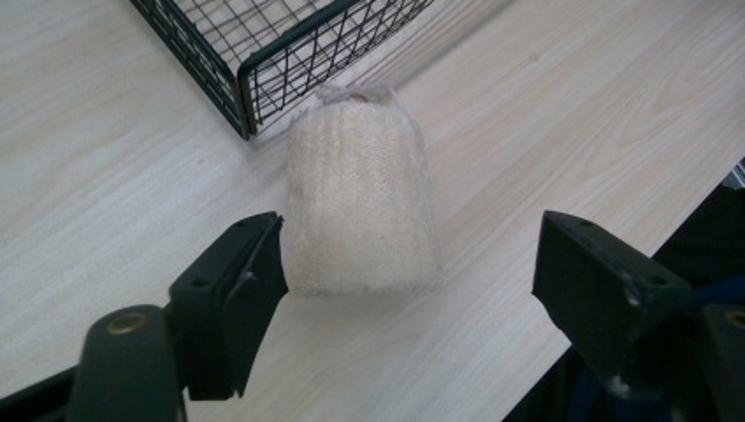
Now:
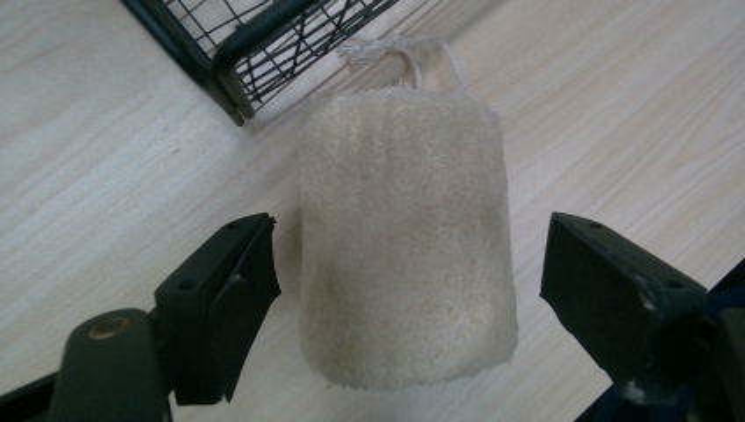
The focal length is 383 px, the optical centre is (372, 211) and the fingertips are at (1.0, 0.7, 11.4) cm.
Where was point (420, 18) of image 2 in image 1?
[375, 73]
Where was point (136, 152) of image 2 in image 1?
[172, 161]
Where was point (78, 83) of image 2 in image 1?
[139, 115]
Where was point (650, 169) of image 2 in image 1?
[563, 180]
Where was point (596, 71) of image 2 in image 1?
[509, 108]
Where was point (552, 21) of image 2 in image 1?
[471, 75]
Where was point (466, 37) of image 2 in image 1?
[409, 86]
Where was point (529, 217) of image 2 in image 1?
[467, 215]
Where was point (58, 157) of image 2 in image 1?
[119, 164]
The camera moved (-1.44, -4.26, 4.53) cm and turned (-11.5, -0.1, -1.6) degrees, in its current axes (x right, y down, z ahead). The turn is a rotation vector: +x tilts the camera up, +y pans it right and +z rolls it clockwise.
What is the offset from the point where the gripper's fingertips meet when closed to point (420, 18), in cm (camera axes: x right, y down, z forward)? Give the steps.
Same point in image 1: (375, 73)
Lens distortion: small
With the camera's turn undone = (375, 73) rotated by (11.5, 0.1, 1.6) degrees = (381, -22)
Disparity in y = -22 - 18 = -40 px
Pixels from centre = -22 - 211 = -233 px
Depth = (focal length * move down - pixels from centre * move ahead) / disparity = (383 * (-4.26) - (-233) * 4.53) / (-40) = (-1631.58 - (-1055.49)) / (-40) = -576.09 / (-40) = 14.4 cm
Right of the camera = (x - centre x) * depth / focal length = (420 - 372) * 14.4 / 383 = 1.8 cm
Down from the camera = (y - centre y) * depth / focal length = (18 - 211) * 14.4 / 383 = -7.3 cm
Offset = (right, down, depth) - fingertips = (1.8, -7.3, 14.4) - (1.0, 0.7, 11.4) = (0.8, -8.0, 3.0) cm
Would closing now pinch that exact spot? no
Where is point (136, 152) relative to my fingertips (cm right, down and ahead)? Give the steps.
Same point in image 1: (172, 161)
Lens distortion: small
With the camera's turn undone = (172, 161) rotated by (11.5, 0.1, 1.6) degrees = (166, 74)
Disparity in y = 74 - 152 = -78 px
Pixels from centre = 74 - 211 = -137 px
Depth = (focal length * move down - pixels from centre * move ahead) / disparity = (383 * (-4.26) - (-137) * 4.53) / (-78) = (-1631.58 - (-620.61)) / (-78) = -1010.97 / (-78) = 13.0 cm
Right of the camera ~ -8.2 cm
Down from the camera ~ -2.0 cm
Offset = (right, down, depth) - fingertips = (-8.2, -2.0, 13.0) - (1.0, 0.7, 11.4) = (-9.2, -2.7, 1.6) cm
Would closing now pinch that exact spot? no
